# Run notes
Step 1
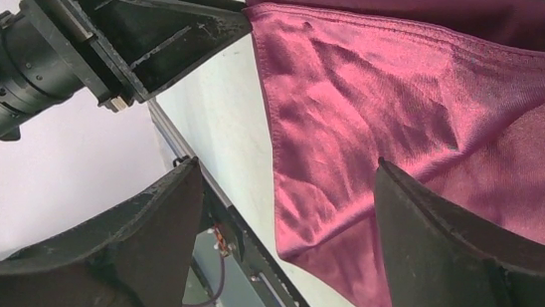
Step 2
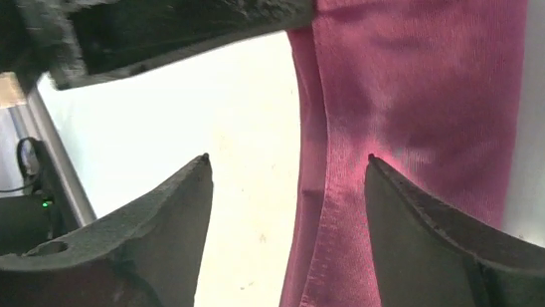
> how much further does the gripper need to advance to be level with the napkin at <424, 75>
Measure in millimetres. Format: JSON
{"answer_mm": 23}
